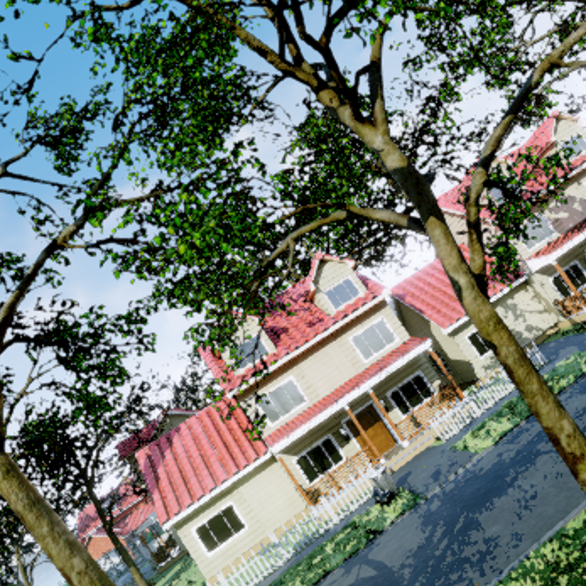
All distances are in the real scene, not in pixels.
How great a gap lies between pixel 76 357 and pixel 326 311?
1205 centimetres

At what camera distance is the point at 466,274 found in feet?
26.0

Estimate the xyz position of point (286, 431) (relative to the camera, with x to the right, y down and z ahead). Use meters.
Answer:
(-0.20, 5.68, 21.83)

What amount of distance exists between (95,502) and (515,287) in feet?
93.4

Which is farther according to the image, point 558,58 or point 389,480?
point 389,480

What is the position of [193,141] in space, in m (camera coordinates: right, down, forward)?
(-1.97, -3.06, 11.51)

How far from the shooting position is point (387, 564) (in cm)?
1259

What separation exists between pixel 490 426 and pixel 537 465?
5.89m

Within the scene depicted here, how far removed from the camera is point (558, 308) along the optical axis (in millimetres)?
25249

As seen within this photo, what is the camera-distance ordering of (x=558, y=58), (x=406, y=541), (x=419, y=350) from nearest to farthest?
(x=558, y=58) < (x=406, y=541) < (x=419, y=350)

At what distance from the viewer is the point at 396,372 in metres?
24.0

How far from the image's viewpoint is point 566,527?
881cm

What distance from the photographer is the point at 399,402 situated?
23696 millimetres

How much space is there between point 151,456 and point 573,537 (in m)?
21.1

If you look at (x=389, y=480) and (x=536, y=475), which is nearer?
(x=536, y=475)

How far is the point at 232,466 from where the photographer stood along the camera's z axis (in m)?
23.1

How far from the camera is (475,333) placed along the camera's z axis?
25663 mm

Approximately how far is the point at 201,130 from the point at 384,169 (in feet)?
117

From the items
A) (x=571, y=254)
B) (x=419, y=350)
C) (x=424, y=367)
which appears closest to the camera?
(x=419, y=350)

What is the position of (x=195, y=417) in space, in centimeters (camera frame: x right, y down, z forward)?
(-464, 615, 2662)

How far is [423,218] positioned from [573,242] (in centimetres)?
1931

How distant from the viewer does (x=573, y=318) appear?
24548mm
